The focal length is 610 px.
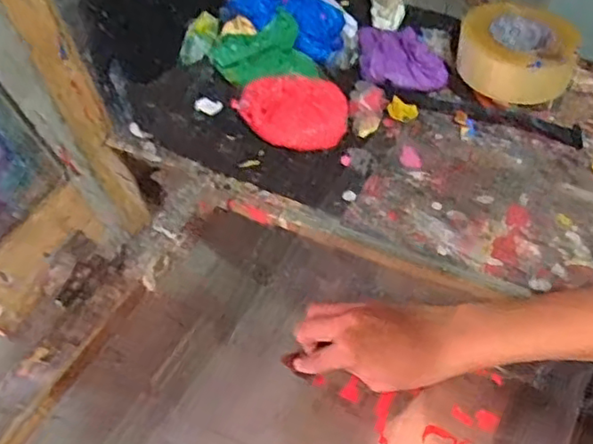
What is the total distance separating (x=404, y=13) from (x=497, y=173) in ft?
1.001

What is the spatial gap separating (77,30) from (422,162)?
17.49 inches

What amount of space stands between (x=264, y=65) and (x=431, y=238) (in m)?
0.311

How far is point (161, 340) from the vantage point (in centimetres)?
95.8

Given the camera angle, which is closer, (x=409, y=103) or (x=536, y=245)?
(x=536, y=245)

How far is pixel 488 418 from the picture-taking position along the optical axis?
0.482m

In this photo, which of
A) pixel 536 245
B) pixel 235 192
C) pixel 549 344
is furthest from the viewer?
pixel 235 192

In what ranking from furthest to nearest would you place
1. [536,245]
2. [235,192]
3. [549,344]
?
[235,192] > [536,245] > [549,344]

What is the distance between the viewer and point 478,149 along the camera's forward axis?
69.7cm

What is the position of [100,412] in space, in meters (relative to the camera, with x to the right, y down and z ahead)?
(-0.257, 0.266, 0.903)

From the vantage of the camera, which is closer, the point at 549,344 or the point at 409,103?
the point at 549,344

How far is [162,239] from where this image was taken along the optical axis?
680 millimetres

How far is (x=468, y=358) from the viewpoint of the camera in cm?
43.6

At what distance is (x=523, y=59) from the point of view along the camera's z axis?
2.221 feet

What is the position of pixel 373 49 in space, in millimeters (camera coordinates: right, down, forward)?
(104, -213, 787)

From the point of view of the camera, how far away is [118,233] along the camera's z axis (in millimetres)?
821

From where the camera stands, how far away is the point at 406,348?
44.7 cm

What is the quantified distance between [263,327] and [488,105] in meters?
0.622

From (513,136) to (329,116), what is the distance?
0.215m

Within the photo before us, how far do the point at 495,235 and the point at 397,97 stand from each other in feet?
0.744

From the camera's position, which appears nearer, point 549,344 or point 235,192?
point 549,344

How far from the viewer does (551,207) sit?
62.6 cm

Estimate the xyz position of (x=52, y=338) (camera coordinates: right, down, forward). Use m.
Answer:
(-0.208, 0.108, 0.606)
